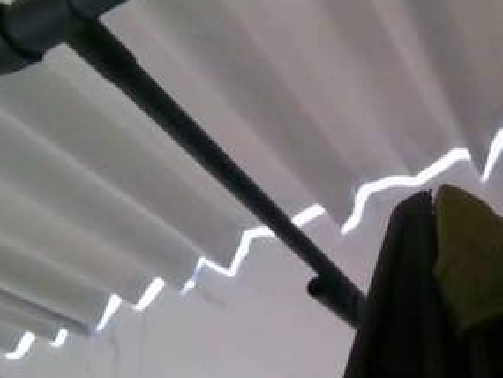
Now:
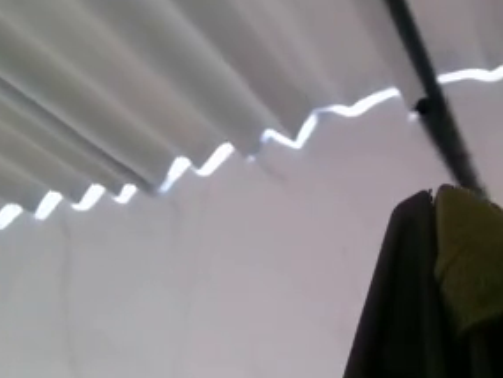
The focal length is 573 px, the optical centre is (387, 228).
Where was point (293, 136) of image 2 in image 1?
[226, 265]
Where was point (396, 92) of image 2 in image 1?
[322, 210]
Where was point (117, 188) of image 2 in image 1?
[51, 333]
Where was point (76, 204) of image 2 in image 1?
[10, 353]
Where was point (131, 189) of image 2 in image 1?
[64, 333]
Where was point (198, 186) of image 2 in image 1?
[134, 321]
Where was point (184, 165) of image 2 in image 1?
[117, 302]
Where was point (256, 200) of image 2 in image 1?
[196, 330]
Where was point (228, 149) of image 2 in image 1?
[160, 284]
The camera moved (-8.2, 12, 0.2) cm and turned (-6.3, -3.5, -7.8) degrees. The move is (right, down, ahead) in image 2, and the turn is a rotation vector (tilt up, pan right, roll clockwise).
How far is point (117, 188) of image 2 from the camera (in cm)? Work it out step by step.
In image 1: (51, 333)
Lens distortion: small
Corrected for the turn = (51, 333) rotated by (6.3, 3.5, 7.8) degrees = (93, 225)
Shift in y = 225 - 188 = 37 px
Pixels from centre = 225 - 228 = -3 px
Depth = (focal length * move down - pixels from centre * move ahead) / shift = (573 * 12 - (-3) * 0.2) / 37 = (6876 - (-0.6)) / 37 = 6876.6 / 37 = 185.9 cm
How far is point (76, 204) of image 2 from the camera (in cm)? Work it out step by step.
In image 1: (10, 353)
Lens distortion: too large to triangulate
Depth: about 189.6 cm
